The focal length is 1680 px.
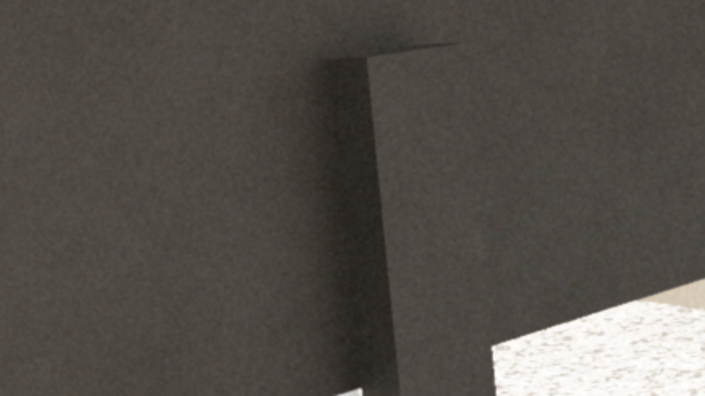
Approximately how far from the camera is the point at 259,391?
679 millimetres

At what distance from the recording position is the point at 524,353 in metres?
1.325

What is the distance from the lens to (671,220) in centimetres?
84.3

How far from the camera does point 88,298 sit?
2.051 feet

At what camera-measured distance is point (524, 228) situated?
77.5 cm

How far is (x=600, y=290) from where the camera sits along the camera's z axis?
811 millimetres

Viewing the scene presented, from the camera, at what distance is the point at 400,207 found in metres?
0.688

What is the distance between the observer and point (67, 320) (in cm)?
62.0
